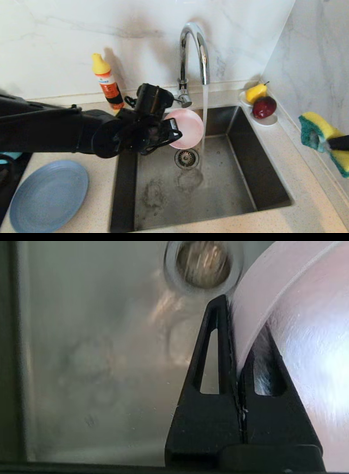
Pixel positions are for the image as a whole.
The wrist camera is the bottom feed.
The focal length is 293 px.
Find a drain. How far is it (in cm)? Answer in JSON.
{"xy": [202, 262], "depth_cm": 44.3}
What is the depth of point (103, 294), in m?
0.407
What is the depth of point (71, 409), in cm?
39.4
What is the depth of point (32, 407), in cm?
38.3
